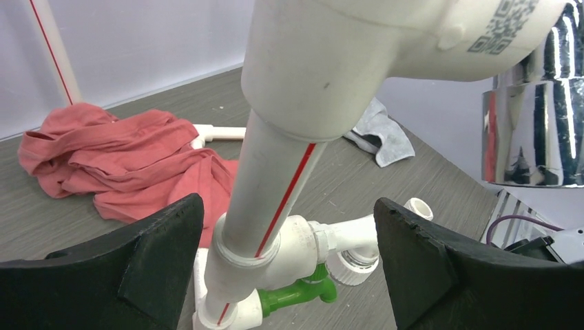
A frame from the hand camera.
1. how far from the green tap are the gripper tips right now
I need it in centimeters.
18.4 centimetres
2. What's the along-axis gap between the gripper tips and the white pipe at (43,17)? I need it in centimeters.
28.5 centimetres
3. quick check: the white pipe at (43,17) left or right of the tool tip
left
